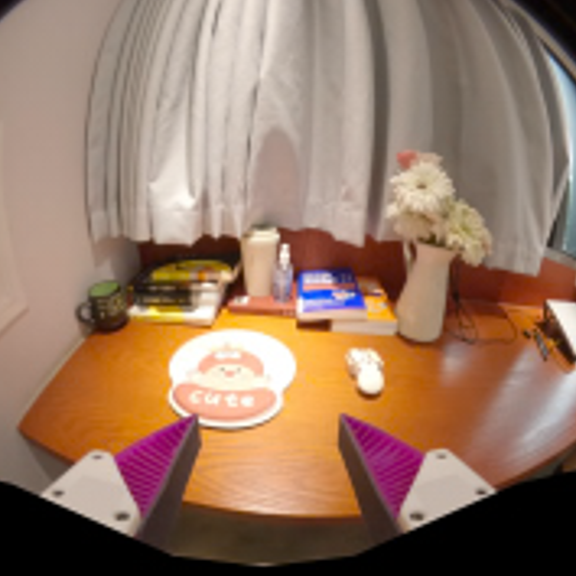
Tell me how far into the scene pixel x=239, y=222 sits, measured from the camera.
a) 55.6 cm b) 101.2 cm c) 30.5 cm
a
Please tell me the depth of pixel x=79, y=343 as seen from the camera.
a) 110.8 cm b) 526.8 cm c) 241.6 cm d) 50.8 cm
d
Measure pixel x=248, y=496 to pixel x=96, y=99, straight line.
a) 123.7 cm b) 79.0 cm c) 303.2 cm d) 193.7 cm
b
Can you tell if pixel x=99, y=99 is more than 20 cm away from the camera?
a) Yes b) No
a
